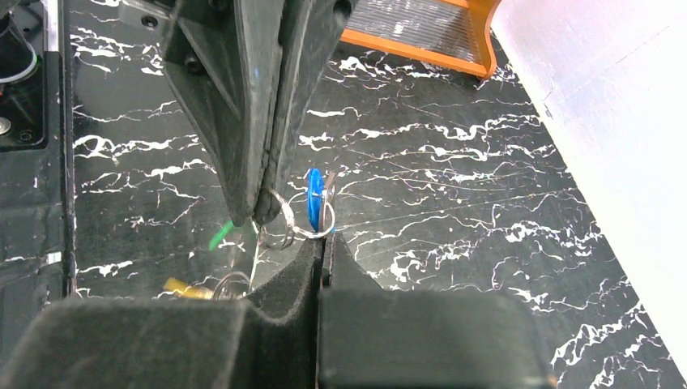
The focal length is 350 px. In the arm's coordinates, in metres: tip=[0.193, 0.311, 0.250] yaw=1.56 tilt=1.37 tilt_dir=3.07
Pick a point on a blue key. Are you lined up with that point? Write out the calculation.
Blue key: at (313, 198)
Spot straight below the gripper: (262, 323)
Gap right in the picture ~ -0.011 m, after correcting for the viewing angle (in raw pixels, the point is right of the landing spot)
Gap up in the picture ~ 0.007 m
Picture right, in the arm's axes = (cos(yaw), sin(yaw)) = (cos(1.56), sin(1.56)) = (0.011, 1.000)
Picture up, in the arm's axes = (-sin(yaw), cos(yaw)) = (-1.000, 0.011)
Move = gap right * picture right + gap up * picture up = -0.011 * (0.011, 1.000) + 0.007 * (-1.000, 0.011) = (-0.007, -0.011) m
New position = tip + move = (0.193, 0.311) + (-0.007, -0.011) = (0.186, 0.300) m
Distance to move = sqrt((-0.007)**2 + (-0.011)**2) = 0.013 m
Lined up (within 0.02 m)? 0.013 < 0.02, so yes
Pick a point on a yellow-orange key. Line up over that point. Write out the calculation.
Yellow-orange key: at (182, 287)
Spot straight below the gripper: (262, 323)
Gap right in the picture ~ -0.078 m
Gap up in the picture ~ 0.030 m
Picture right, in the arm's axes = (cos(yaw), sin(yaw)) = (cos(1.56), sin(1.56)) = (0.011, 1.000)
Picture up, in the arm's axes = (-sin(yaw), cos(yaw)) = (-1.000, 0.011)
Move = gap right * picture right + gap up * picture up = -0.078 * (0.011, 1.000) + 0.030 * (-1.000, 0.011) = (-0.031, -0.078) m
New position = tip + move = (0.193, 0.311) + (-0.031, -0.078) = (0.162, 0.233) m
Distance to move = sqrt((-0.031)**2 + (-0.078)**2) = 0.084 m
Lined up before the move (within 0.02 m)? 0.084 >= 0.02, so no
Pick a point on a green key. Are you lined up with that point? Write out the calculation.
Green key: at (220, 237)
Spot straight below the gripper: (262, 323)
Gap right in the picture ~ -0.051 m
Gap up in the picture ~ 0.083 m
Picture right, in the arm's axes = (cos(yaw), sin(yaw)) = (cos(1.56), sin(1.56)) = (0.011, 1.000)
Picture up, in the arm's axes = (-sin(yaw), cos(yaw)) = (-1.000, 0.011)
Move = gap right * picture right + gap up * picture up = -0.051 * (0.011, 1.000) + 0.083 * (-1.000, 0.011) = (-0.084, -0.050) m
New position = tip + move = (0.193, 0.311) + (-0.084, -0.050) = (0.109, 0.261) m
Distance to move = sqrt((-0.084)**2 + (-0.050)**2) = 0.098 m
Lined up (within 0.02 m)? 0.098 >= 0.02, so no
